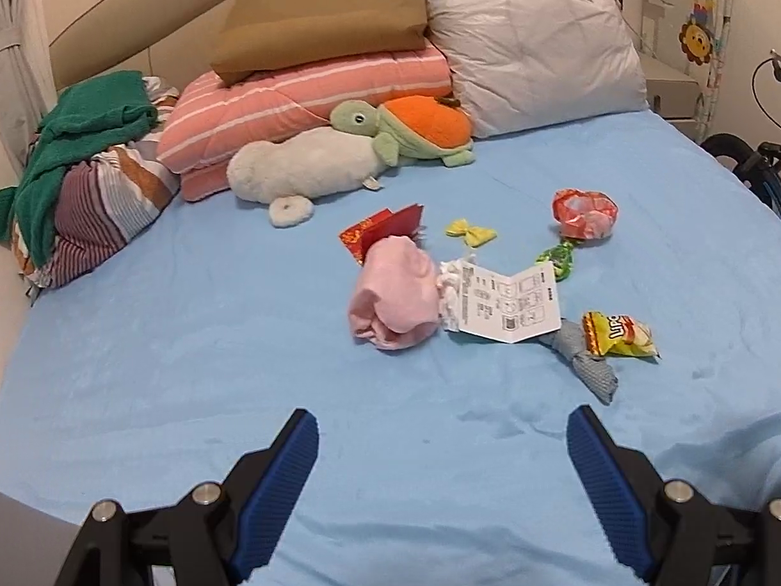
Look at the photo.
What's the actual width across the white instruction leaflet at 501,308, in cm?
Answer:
10.7 cm
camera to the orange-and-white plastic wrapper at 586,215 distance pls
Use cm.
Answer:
48.7 cm
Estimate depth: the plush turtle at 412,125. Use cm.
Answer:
61.2 cm
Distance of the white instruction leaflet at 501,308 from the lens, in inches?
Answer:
17.6 in
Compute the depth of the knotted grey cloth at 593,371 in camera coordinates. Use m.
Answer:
0.377 m
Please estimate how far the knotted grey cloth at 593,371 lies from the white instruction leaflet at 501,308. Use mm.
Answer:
128 mm
